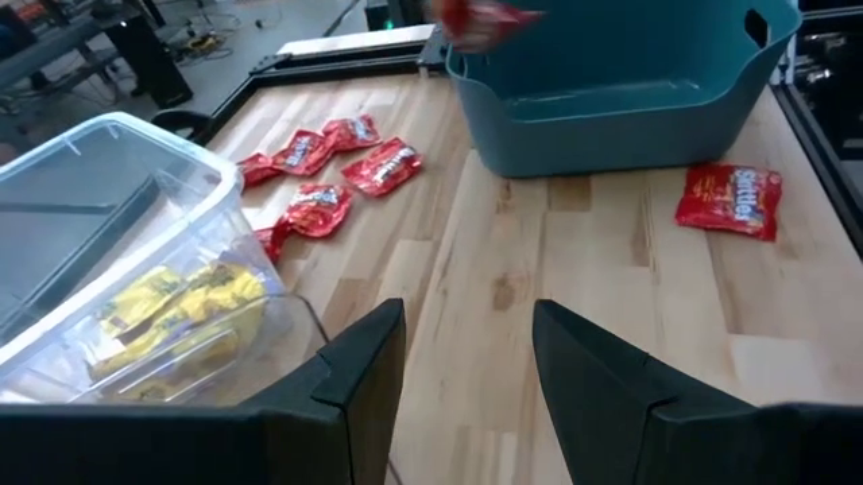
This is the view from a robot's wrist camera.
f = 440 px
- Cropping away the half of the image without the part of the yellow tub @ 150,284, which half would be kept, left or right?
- Left.
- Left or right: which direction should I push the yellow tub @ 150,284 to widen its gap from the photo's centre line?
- Left.
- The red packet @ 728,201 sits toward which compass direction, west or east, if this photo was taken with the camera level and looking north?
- East.
